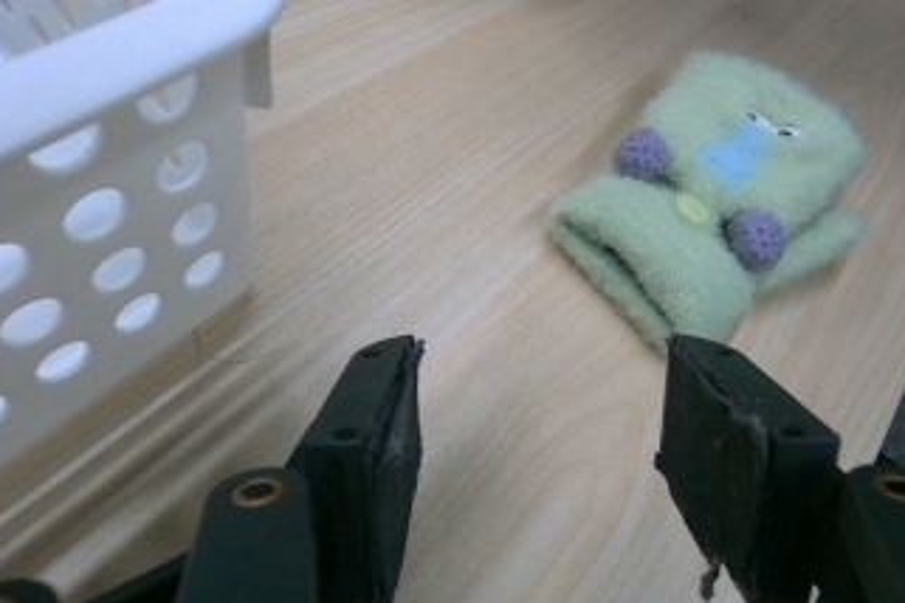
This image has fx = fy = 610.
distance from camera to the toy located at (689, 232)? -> The depth is 16.8 cm.
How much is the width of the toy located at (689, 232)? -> Best guess: 6.5 cm.
